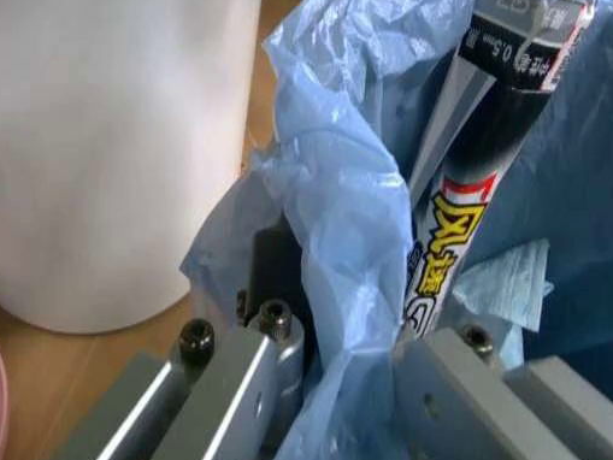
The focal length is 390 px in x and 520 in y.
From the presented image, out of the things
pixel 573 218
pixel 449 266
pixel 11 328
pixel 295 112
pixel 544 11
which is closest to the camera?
pixel 295 112

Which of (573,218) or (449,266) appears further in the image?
(573,218)

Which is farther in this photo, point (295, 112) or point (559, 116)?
point (559, 116)

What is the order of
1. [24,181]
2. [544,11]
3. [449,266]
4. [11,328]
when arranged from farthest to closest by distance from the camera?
1. [11,328]
2. [24,181]
3. [449,266]
4. [544,11]

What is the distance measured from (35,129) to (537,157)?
0.978ft

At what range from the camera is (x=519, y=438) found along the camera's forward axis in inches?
2.53

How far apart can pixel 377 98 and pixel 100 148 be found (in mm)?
220

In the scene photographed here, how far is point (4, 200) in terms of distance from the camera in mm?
279

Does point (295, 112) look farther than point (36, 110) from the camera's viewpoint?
No

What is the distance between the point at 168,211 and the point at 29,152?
11.6 centimetres

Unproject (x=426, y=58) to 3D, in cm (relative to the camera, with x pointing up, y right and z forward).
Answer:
(4.5, 4.2, 13.9)

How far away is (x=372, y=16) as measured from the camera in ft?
0.39

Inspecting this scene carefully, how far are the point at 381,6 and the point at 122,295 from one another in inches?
13.56

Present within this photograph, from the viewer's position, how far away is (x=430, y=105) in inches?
6.36

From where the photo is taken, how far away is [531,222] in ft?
0.71

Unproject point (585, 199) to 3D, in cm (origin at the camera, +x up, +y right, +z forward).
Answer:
(1.1, 13.6, 20.1)

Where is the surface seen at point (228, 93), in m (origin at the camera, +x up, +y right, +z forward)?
(0.088, -0.068, 0.330)

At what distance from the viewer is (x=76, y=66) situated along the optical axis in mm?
227

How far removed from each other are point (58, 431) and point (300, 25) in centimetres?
39.3

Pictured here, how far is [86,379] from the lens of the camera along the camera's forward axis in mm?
386

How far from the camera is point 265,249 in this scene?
0.394ft

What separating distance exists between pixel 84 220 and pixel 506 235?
0.30 metres

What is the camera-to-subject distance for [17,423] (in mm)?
352
